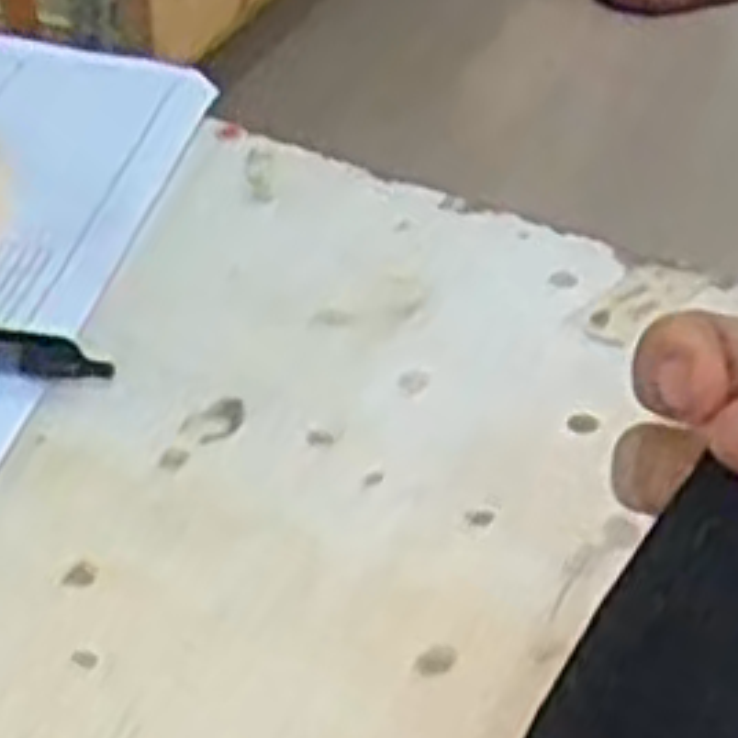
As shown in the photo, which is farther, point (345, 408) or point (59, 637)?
point (345, 408)

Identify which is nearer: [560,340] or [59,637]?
[59,637]

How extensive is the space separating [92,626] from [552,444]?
152 millimetres

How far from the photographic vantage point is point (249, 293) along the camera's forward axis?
1.854 ft

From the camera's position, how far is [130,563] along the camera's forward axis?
47.2 centimetres

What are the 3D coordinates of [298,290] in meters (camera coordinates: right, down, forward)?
(-0.024, -0.027, 0.565)

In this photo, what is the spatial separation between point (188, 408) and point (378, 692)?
124 mm

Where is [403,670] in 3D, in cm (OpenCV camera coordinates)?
(0.9, 8.2, 44.8)

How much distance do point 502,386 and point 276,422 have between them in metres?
0.075

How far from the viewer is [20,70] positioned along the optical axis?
65.6 cm

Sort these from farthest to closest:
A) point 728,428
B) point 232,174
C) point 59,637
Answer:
point 232,174 → point 59,637 → point 728,428

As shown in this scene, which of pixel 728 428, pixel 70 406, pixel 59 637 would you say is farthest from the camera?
pixel 70 406

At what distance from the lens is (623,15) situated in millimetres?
2115

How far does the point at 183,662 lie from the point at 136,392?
0.110m

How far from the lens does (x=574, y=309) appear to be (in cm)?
57.0

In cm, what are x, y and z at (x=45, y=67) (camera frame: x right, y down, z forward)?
(-12.8, -12.0, 66.5)

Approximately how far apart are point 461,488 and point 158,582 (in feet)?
0.316

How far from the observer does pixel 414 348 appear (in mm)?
549

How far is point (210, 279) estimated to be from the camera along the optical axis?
569 mm

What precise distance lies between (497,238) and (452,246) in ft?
0.056

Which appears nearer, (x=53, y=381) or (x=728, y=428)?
(x=728, y=428)

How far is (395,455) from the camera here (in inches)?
20.14

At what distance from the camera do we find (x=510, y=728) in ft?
1.409
